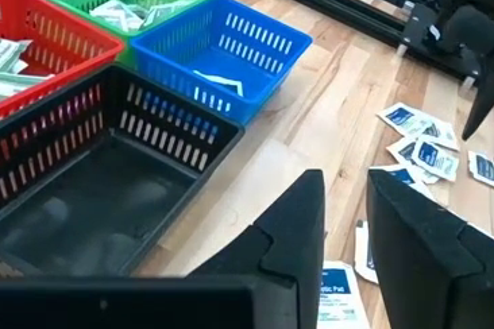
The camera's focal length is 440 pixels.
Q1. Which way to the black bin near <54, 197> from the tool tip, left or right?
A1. left

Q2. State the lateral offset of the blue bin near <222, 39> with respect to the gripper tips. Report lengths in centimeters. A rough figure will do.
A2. 10 centimeters to the left

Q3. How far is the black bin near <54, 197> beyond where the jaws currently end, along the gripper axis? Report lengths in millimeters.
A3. roughly 141 millimeters

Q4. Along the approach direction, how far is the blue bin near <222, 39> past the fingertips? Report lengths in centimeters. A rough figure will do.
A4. roughly 37 centimeters

